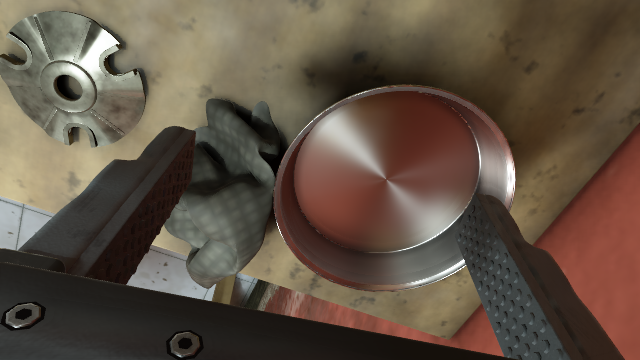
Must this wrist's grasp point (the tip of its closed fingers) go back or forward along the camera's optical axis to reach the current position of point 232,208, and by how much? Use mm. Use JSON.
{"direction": "forward", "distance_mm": 96}

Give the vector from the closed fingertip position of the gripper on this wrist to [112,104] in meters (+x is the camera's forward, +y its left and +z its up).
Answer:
(0.114, 0.134, 0.049)

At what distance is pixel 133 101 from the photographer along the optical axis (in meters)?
0.27

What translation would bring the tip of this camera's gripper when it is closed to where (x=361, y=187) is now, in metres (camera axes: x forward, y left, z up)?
(0.142, -0.024, -0.003)

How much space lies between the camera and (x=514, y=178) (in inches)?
10.23

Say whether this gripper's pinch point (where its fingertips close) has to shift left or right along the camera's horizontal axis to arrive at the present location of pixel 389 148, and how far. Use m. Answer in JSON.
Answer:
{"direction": "right", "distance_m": 0.041}

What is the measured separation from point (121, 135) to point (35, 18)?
80 mm

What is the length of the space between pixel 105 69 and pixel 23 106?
0.07 meters

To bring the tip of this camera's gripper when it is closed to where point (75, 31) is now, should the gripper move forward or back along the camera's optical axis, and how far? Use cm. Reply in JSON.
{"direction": "forward", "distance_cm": 9.4}

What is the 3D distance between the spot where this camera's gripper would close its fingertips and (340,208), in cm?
15.2

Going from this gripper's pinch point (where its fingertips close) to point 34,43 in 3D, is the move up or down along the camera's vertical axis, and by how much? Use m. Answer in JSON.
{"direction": "up", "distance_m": 0.081}

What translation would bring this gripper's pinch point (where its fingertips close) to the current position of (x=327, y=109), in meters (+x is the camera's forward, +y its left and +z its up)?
(0.082, 0.000, 0.041)

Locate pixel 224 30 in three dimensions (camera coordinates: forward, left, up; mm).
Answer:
(253, 57, 89)

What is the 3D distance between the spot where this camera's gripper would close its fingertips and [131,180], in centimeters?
6.9

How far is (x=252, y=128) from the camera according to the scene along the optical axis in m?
0.28

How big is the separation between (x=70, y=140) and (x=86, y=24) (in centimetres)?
7.6

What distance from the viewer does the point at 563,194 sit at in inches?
12.44

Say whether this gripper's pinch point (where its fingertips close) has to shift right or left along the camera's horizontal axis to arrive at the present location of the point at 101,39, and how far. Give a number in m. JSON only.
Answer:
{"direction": "left", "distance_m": 0.131}

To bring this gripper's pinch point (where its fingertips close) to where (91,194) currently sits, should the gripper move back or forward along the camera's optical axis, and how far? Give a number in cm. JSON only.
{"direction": "back", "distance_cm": 5.2}

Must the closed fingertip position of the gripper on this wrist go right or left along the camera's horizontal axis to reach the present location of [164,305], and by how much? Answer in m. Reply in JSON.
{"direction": "left", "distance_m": 0.027}
